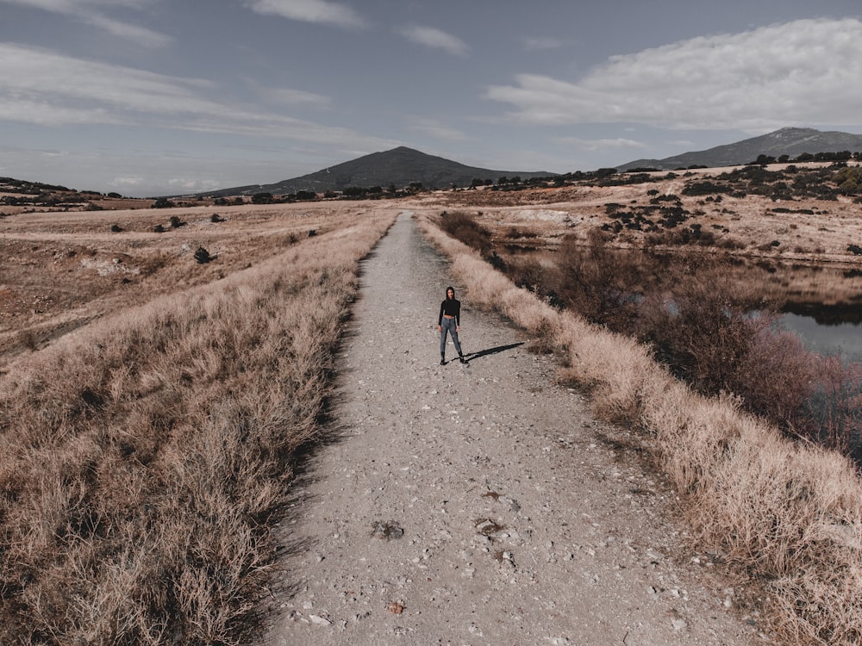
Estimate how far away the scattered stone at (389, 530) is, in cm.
440.2
